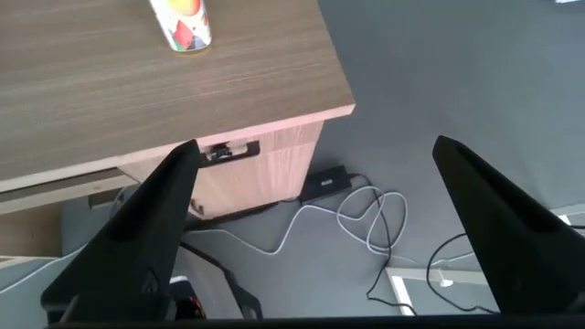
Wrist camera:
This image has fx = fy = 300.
Question: What distance is the bottle @ 183,22 from the camera at (centimetres)? Use a full sentence.
Answer: The range from the camera to the bottle @ 183,22 is 37.9 cm.

Question: Between pixel 37,219 and pixel 308,43, which is nearer the lens? Use a full sentence.
Answer: In this photo, of pixel 308,43 and pixel 37,219, the one closer to the camera is pixel 308,43.

Question: Does pixel 161,72 fall at a range of less than 100 cm from the camera? True or false?
Answer: True.

Question: depth of pixel 424,311
In centimetres, please. Use a full sentence.
Answer: Relative to the camera, pixel 424,311 sits at a depth of 104.4 cm.

Question: Are the camera and pixel 438,254 less than 48 cm apart? True or false?
Answer: False.

